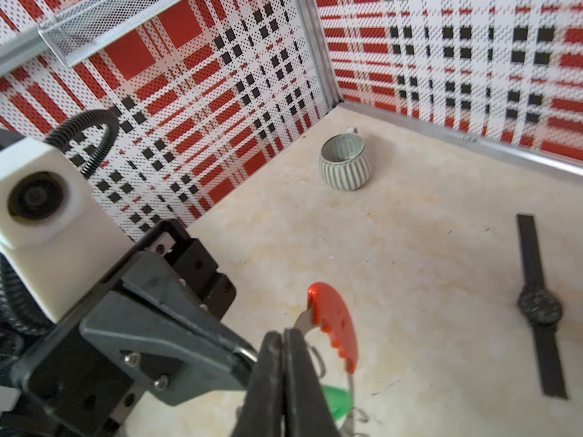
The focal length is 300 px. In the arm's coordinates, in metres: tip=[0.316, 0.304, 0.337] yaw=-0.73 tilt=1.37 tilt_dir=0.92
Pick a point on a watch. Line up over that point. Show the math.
Watch: pixel (539, 305)
Where the gripper would land: below the image
Offset right in the image ≈ 0.208 m
Offset up in the image ≈ 0.150 m
Image right, in the arm's axes = (cos(yaw), sin(yaw)) = (cos(-0.73), sin(-0.73)) = (0.745, -0.667)
Image up, in the arm's axes = (-sin(yaw), cos(yaw)) = (0.667, 0.745)
Move = offset right × image right + offset up × image up = 0.208 × (0.745, -0.667) + 0.150 × (0.667, 0.745) = (0.255, -0.027) m
New position = tip + move = (0.316, 0.304) + (0.255, -0.027) = (0.571, 0.277) m
Length of the move = √(0.255² + (-0.027)²) = 0.256 m
Lined up to begin with (within 0.02 m)? 0.256 ≥ 0.02, so no
